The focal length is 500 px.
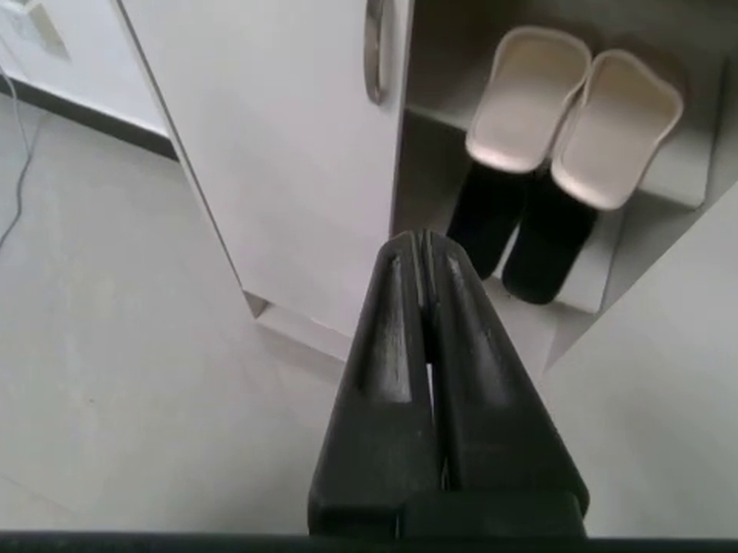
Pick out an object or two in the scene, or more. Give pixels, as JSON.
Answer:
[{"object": "top shelf", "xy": [672, 182]}]

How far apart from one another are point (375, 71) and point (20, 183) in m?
1.394

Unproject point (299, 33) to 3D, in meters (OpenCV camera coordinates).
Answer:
(-0.051, -0.179, 0.368)

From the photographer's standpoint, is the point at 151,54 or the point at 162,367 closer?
the point at 151,54

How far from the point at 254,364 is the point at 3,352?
1.896 ft

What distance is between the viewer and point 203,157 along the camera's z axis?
54.6cm

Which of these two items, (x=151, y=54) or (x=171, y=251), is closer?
(x=151, y=54)

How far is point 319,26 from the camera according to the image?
1.174ft

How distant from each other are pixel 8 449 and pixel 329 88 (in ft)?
3.548

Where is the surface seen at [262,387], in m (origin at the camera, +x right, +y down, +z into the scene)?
(-0.229, 0.239, 1.082)

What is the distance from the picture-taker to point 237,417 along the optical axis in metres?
1.051

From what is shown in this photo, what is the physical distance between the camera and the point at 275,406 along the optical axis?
1057 millimetres

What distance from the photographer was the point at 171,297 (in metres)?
1.221

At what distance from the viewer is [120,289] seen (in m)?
1.245

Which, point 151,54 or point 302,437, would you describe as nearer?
point 151,54

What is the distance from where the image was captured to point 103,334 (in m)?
1.175

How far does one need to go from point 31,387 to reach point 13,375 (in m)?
0.059

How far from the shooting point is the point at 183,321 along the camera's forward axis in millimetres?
1185
